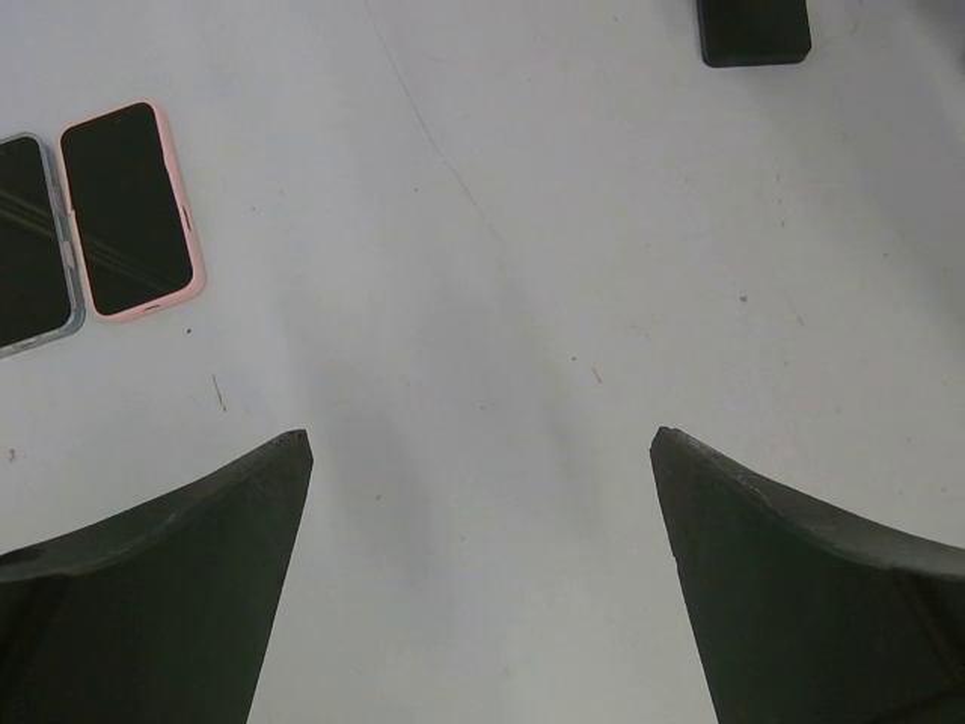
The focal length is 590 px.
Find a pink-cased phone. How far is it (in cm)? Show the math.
Position in the image: (192, 290)
Opposite edges: (70, 225), (186, 198)
Size in pixels = √((186 - 70)² + (225 - 198)²) = 119 px
Real size ≈ 8.1 cm
Depth = focal length · real size / size in pixels = 590 · 8.1 / 119 = 40.2 cm
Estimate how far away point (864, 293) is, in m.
0.366
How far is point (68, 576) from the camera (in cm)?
6.6
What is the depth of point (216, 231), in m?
0.398
